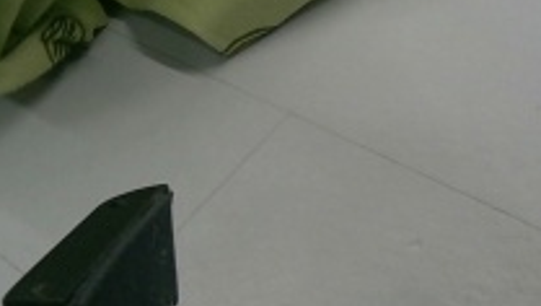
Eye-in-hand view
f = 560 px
the spot at column 190, row 250 depth estimate	166 mm.
the spot at column 270, row 286 depth (from camera)	155 mm.
distance the spot at column 415, row 164 to the spot at column 270, row 286	60 mm.
the spot at column 120, row 68 camera range	221 mm.
